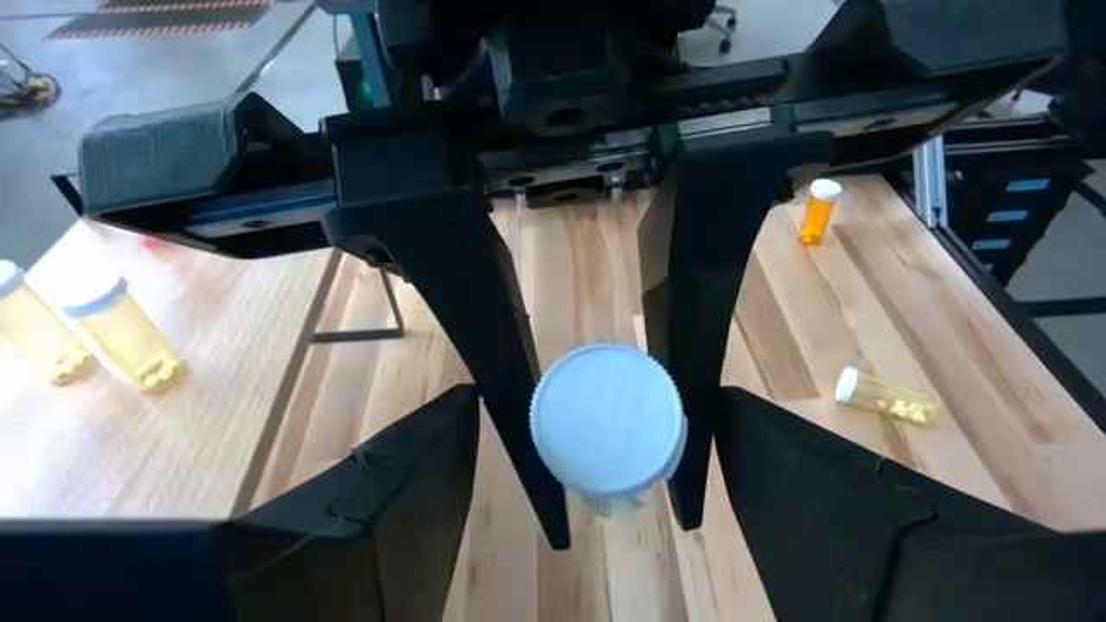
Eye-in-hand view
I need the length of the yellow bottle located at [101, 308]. Approximately 62 mm.
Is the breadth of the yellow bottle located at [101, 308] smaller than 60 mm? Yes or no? yes
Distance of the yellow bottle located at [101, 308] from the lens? Roughly 242 mm from the viewpoint.
